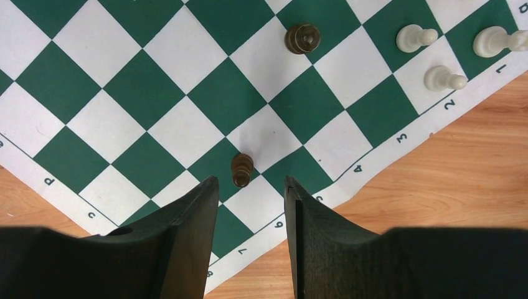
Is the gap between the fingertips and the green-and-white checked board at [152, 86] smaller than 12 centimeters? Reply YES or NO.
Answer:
YES.
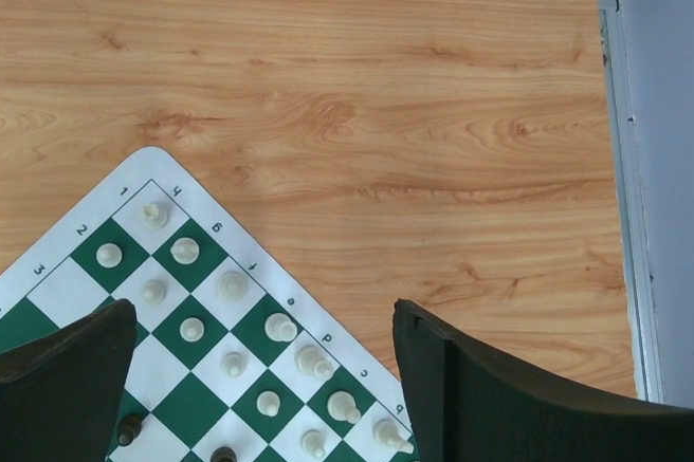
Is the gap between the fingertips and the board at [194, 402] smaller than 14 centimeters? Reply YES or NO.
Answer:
NO.
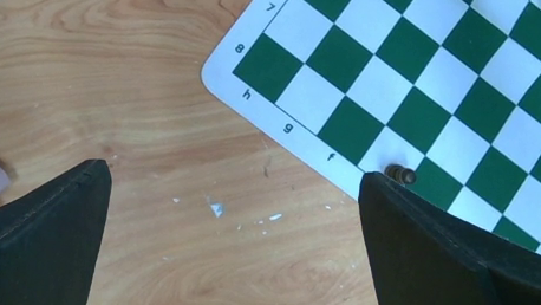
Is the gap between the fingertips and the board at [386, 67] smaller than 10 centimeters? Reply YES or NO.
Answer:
NO.
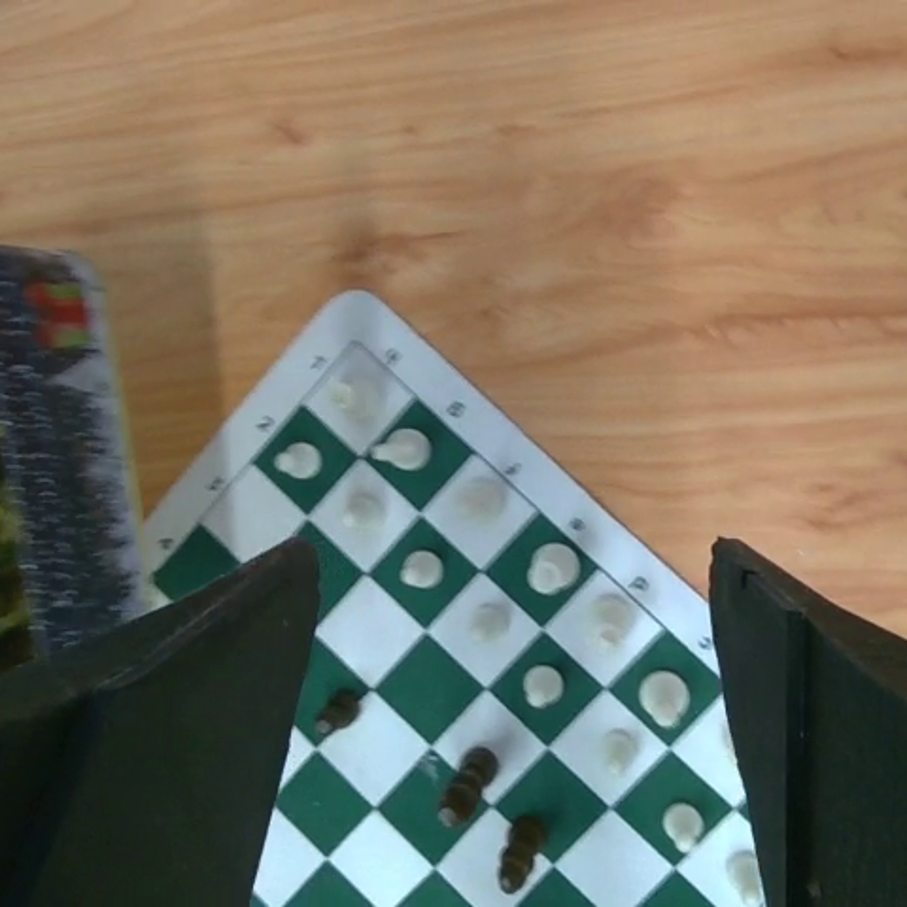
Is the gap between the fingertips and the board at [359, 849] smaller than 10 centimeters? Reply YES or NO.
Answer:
NO.
